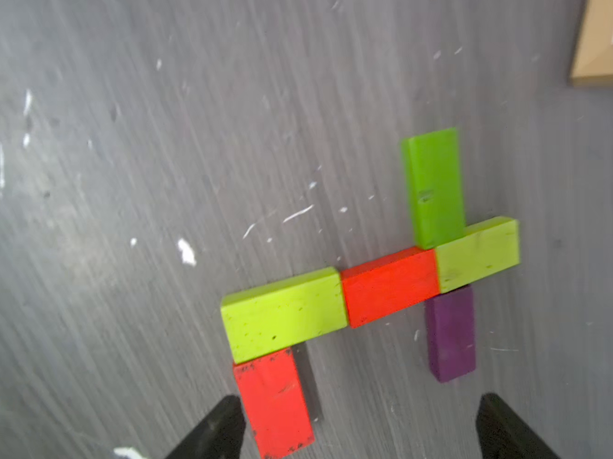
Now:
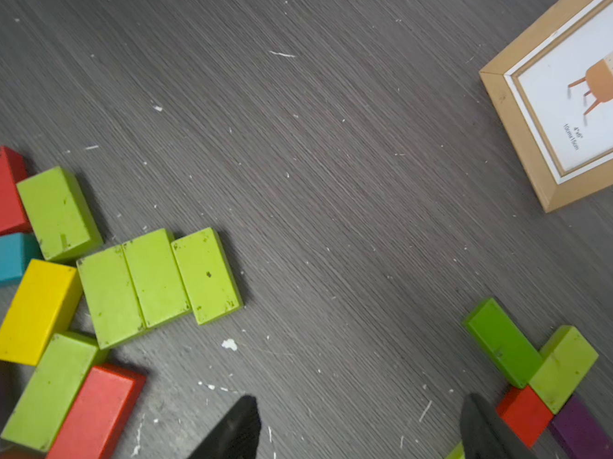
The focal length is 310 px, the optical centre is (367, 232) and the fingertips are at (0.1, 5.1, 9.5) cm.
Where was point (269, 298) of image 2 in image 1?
out of view
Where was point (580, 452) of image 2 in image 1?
[442, 339]
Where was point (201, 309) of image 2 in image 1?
out of view
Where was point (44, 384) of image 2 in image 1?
out of view
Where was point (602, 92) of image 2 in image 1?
out of view
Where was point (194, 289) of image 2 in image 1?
out of view
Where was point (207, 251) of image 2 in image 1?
out of view
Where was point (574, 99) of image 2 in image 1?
out of view
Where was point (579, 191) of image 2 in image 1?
out of view
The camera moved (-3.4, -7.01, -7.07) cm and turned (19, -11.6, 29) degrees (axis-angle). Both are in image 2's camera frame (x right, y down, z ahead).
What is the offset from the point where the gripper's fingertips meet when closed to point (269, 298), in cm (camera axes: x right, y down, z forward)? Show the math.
Match in image 1: out of view, so can't triangulate
Depth by eye ≈ 23.3 cm
Right of the camera ≈ -7.4 cm
Down from the camera ≈ 4.6 cm
From the fingertips = (right, down, depth) - fingertips = (-7.4, 4.6, 23.3) - (0.1, 5.1, 9.5) = (-7.5, -0.5, 13.8) cm
Between the fingers? no
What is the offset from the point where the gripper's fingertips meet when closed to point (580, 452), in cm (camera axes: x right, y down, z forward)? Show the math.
Match in image 1: (442, 339)
Lens distortion: small, but non-square pixels can throw off triangulation
Depth by eye ≈ 22.0 cm
Right of the camera ≈ 15.2 cm
Down from the camera ≈ 14.6 cm
From the fingertips = (right, down, depth) - fingertips = (15.2, 14.6, 22.0) - (0.1, 5.1, 9.5) = (15.1, 9.5, 12.5) cm
Between the fingers? no
